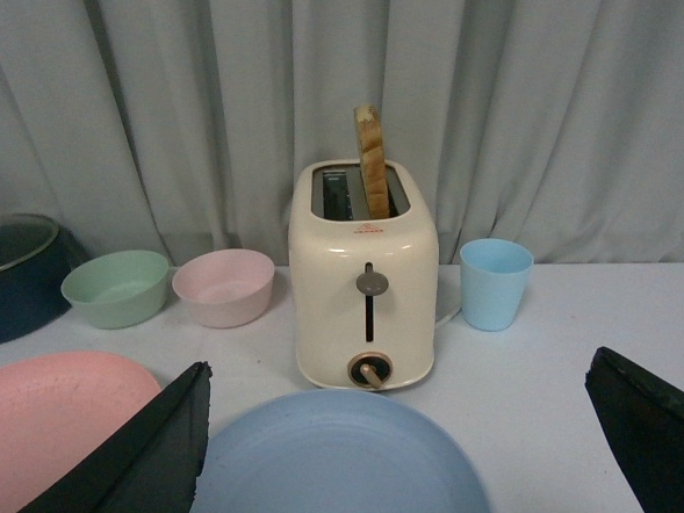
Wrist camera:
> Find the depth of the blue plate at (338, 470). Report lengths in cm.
35.7 cm.
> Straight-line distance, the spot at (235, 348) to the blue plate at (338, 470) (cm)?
Roughly 19.1 cm.
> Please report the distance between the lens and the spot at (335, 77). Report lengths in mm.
About 484 mm.
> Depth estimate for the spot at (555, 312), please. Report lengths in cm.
Roughly 53.6 cm.
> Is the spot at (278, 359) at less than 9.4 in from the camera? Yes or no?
no
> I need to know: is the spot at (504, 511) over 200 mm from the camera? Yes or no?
yes
